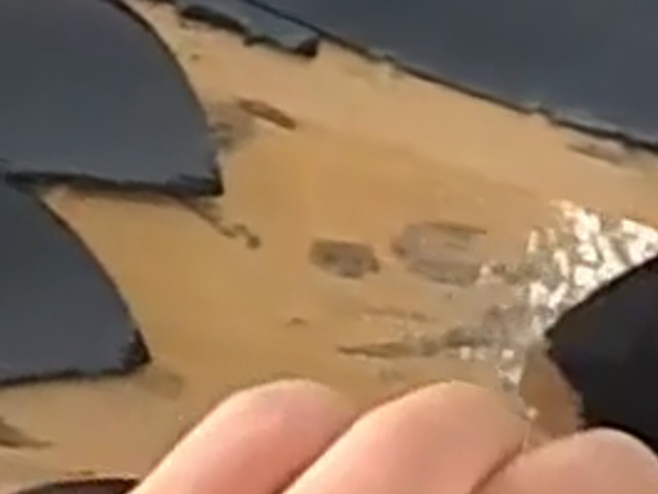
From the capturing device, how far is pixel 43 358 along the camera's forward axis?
0.961 feet

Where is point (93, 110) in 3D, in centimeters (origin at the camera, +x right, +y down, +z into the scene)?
(-4.6, -2.6, 30.6)

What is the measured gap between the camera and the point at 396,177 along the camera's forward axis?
0.310m

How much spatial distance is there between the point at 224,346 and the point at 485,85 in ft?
0.241

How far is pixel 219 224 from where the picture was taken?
0.304 meters

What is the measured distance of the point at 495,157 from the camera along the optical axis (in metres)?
0.313

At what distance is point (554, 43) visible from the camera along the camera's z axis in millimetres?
318

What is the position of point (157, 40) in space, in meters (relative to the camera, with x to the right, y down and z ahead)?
(-0.034, -0.041, 0.311)

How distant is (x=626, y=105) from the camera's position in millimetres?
316

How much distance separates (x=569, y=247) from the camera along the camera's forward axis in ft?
1.012

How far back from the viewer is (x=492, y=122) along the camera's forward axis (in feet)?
1.031

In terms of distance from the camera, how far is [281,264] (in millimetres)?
303

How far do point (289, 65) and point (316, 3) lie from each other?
0.014 m

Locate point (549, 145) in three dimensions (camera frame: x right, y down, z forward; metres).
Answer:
(0.043, -0.020, 0.314)

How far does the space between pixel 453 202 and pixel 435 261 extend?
12 mm

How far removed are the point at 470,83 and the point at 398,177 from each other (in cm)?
2.4
